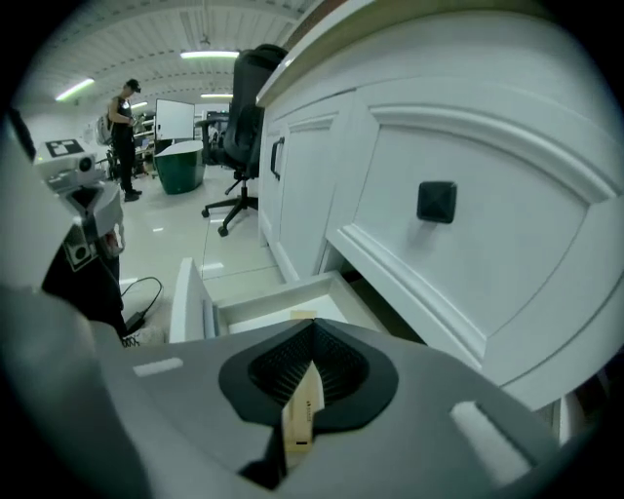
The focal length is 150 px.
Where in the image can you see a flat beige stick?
(300, 418)

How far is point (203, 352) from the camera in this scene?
48mm

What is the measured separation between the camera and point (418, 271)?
11.7cm

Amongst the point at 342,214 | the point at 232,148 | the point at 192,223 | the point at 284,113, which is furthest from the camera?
the point at 192,223

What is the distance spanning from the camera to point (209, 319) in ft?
0.52

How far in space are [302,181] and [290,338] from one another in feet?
0.93

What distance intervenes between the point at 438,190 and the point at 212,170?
11.775 ft

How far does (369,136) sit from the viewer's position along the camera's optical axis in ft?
0.42

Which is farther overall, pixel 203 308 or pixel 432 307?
pixel 203 308

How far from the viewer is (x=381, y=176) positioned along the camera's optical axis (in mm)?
131

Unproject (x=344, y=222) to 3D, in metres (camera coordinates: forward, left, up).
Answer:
(0.194, -0.042, 0.033)

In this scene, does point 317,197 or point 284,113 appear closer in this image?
point 317,197

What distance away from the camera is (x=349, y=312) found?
0.846 feet

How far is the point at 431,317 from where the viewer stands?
4.06 inches

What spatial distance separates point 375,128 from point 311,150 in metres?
0.15

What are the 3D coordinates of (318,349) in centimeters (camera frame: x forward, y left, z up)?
(9.5, -0.4, -7.5)

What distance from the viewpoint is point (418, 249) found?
0.372 feet

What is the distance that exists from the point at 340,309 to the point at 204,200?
172.6 centimetres
